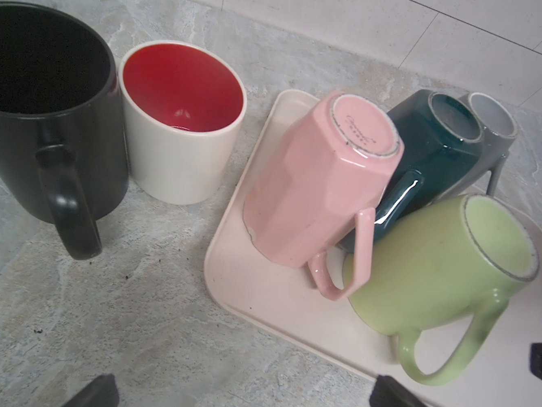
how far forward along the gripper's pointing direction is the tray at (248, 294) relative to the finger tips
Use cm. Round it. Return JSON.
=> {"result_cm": 11}
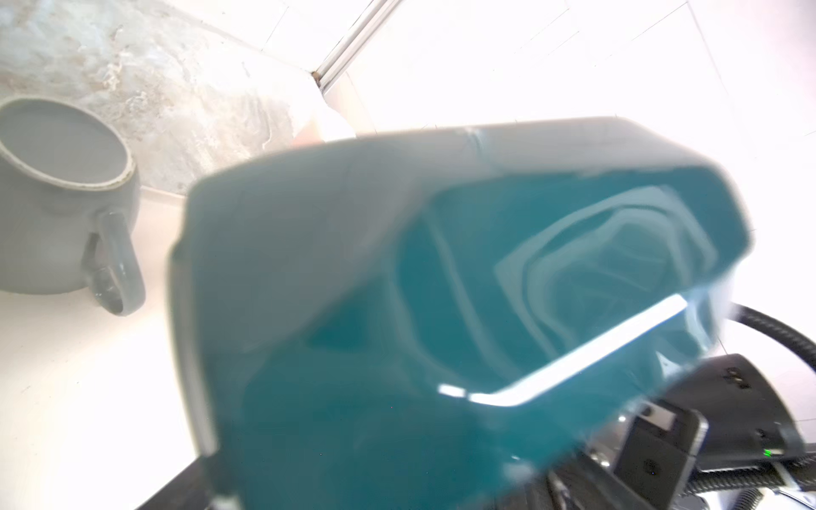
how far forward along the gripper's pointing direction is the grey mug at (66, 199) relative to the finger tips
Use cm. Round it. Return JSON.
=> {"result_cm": 9}
